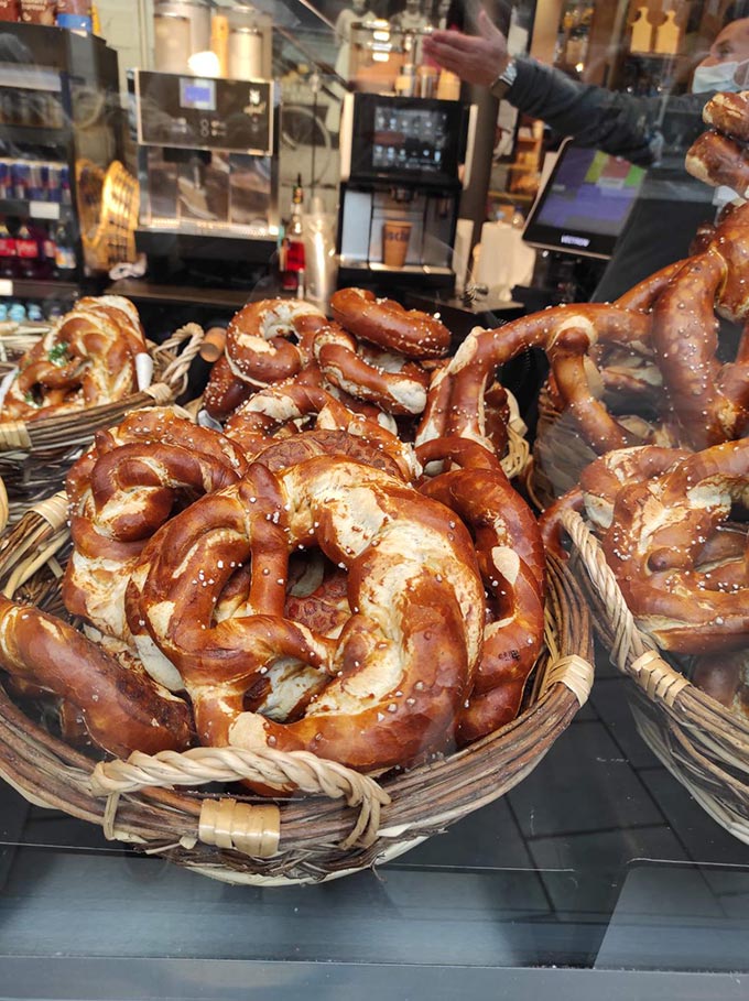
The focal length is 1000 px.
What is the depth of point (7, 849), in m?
1.132
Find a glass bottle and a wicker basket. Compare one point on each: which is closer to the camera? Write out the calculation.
Glass bottle: at (294, 246), depth ≈ 224.3 cm
Wicker basket: at (107, 215), depth ≈ 247.2 cm
Compare the depths: 224.3 < 247.2
Closer to the camera: glass bottle
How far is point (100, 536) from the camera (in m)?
1.232
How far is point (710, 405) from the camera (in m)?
1.383
